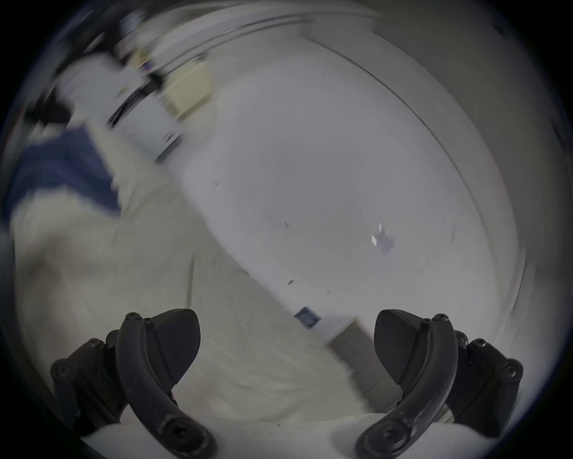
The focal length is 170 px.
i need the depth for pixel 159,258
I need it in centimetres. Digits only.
46.1
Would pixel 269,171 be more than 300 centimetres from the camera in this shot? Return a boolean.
False
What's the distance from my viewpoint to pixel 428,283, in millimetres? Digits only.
1259
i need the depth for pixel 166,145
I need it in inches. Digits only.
44.8
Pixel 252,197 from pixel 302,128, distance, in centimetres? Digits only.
77.2
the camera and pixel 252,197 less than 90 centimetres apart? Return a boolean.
False
